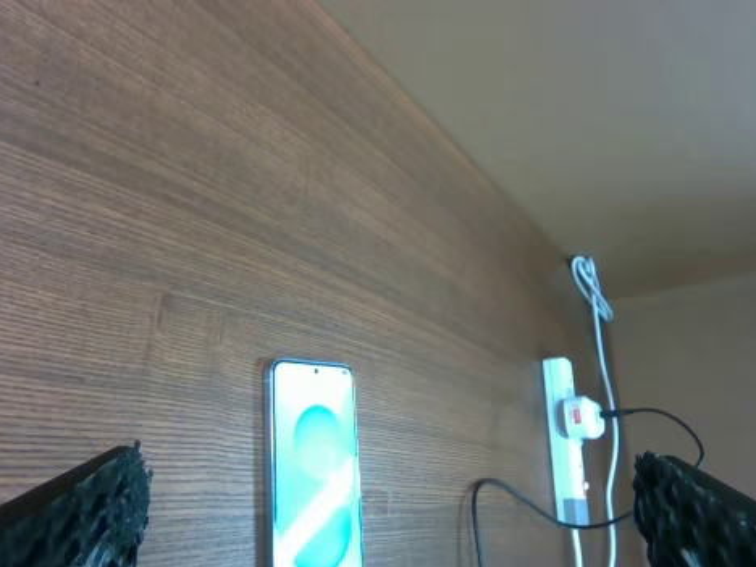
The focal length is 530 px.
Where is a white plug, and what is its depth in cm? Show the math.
Location: (582, 411)
Endpoints: (579, 396), (584, 437)
Size in pixels = sqrt((584 - 579)**2 + (437 - 396)**2) = 41 px
Actual size ~ 4.9 cm
Distance from the camera = focal length * actual size / size in pixels = 530 * 4.9 / 41 = 63.3 cm
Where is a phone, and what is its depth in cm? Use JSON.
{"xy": [312, 482], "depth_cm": 29.8}
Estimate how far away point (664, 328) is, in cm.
100.2
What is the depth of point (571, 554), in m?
0.621
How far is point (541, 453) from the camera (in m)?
0.616
